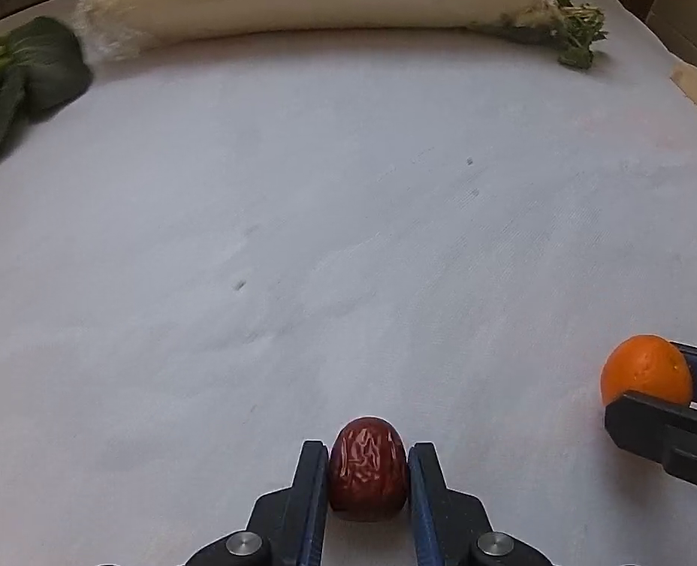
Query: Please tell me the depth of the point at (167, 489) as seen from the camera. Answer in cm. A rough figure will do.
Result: 12 centimeters
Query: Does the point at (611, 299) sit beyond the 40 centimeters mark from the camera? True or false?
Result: False
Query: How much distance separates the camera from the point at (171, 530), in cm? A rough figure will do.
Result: 11 centimeters
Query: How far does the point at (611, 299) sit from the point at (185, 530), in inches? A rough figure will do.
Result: 7 inches
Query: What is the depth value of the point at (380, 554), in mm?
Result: 112 millimeters
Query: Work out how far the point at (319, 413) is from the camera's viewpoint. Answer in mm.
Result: 135 millimeters
